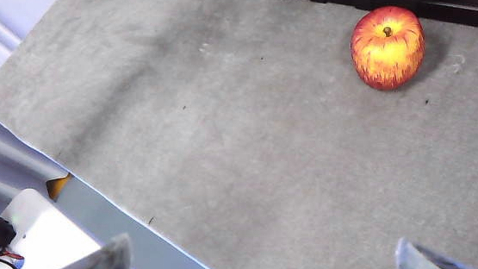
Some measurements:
Input: Calculate the tool-frame translation, excluding approach, that aligns the gripper with the apple at (387, 43).
a) right: 111 mm and up: 54 mm b) left: 111 mm and up: 54 mm c) right: 111 mm and down: 54 mm d) left: 111 mm and down: 54 mm
Output: a) right: 111 mm and up: 54 mm
Input: Along the approach axis, how far is the apple at (387, 43) ahead of the jaws?
a) 1017 mm b) 263 mm c) 517 mm
Output: b) 263 mm
